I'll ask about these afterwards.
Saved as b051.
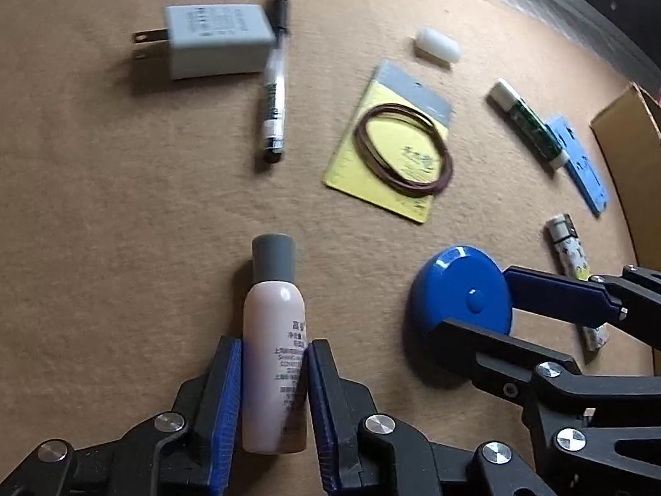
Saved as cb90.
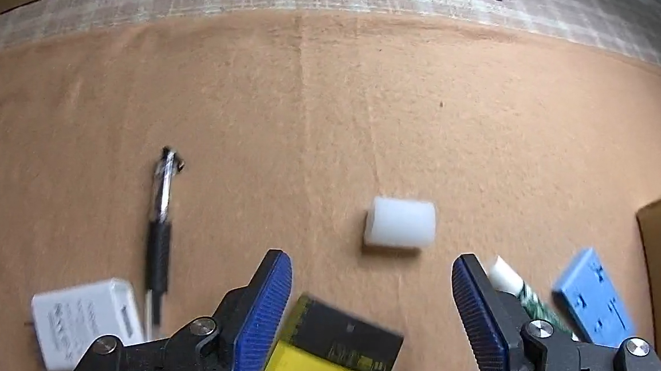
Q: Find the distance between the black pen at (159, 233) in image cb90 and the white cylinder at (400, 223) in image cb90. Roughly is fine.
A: 10 centimeters
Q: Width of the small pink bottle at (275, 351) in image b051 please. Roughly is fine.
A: 2 centimeters
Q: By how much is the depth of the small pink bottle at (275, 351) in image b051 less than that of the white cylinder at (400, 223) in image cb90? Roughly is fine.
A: 4 centimeters
